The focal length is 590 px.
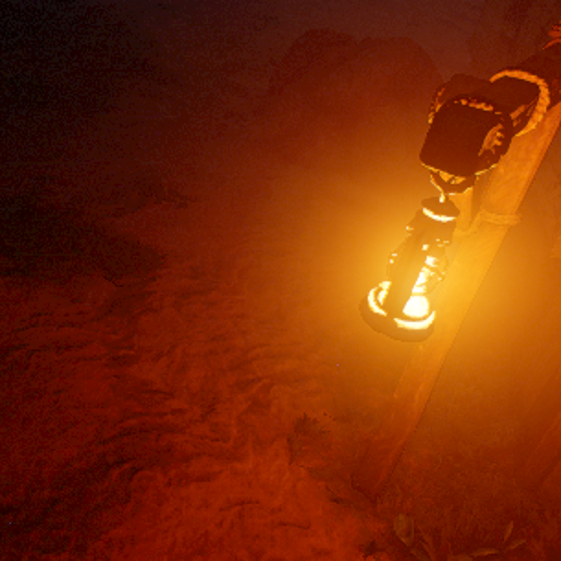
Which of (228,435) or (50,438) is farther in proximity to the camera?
(228,435)

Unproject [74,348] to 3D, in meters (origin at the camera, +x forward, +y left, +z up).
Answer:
(4.79, 1.76, -0.57)

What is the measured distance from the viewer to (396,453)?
13.2 feet

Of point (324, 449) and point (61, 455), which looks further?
point (324, 449)

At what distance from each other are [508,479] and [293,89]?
6.64 metres

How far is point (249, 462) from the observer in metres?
4.30

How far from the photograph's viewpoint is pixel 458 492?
14.7 feet

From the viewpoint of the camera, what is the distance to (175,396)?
183 inches

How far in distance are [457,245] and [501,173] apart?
4.72 m

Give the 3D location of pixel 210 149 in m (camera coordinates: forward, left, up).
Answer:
(8.74, 1.10, 2.00)

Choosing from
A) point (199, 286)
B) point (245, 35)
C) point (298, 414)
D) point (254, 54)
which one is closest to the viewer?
point (298, 414)

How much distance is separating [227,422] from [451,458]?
1694mm

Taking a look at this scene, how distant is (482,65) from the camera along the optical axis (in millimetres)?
11783

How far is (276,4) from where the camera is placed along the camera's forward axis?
60.5ft

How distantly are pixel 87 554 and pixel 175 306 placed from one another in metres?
2.51

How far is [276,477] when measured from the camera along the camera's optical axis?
4292mm

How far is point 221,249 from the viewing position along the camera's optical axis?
655cm

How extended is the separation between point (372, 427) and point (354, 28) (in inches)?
604

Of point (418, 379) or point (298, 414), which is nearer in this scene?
point (418, 379)

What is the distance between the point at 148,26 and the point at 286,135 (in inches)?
292

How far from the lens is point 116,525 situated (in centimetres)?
369

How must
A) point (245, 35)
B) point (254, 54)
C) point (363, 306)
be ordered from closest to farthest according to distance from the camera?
point (363, 306) < point (254, 54) < point (245, 35)

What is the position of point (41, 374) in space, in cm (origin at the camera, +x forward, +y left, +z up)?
(449, 192, -74)
